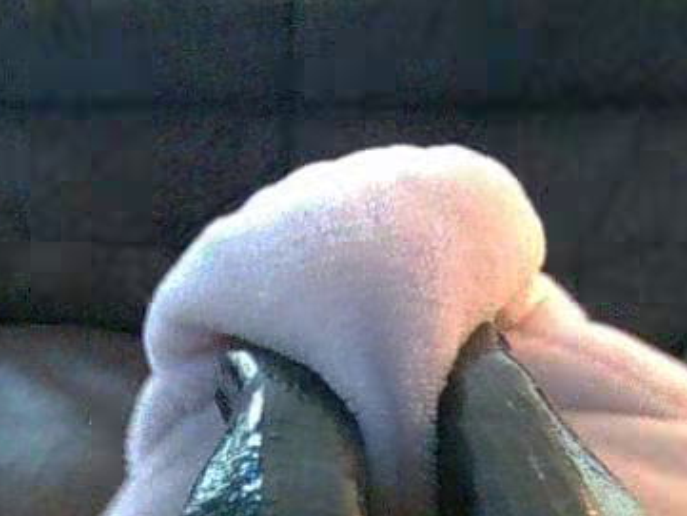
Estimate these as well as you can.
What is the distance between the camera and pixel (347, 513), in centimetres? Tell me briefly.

Its depth is about 6.0 cm.

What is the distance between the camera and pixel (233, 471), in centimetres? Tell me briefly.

Its depth is about 6.2 cm.

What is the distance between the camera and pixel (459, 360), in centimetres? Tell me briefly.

Its depth is about 7.6 cm.

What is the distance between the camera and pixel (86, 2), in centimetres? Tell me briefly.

Its depth is about 103.8 cm.

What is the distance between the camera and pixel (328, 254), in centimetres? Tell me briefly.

Its depth is about 8.2 cm.

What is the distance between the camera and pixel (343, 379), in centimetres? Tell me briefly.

Its depth is about 7.5 cm.

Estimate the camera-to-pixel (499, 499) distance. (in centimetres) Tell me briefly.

Close to 6.0 cm.

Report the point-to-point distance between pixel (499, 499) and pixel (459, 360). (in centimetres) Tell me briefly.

About 1.8 cm apart.

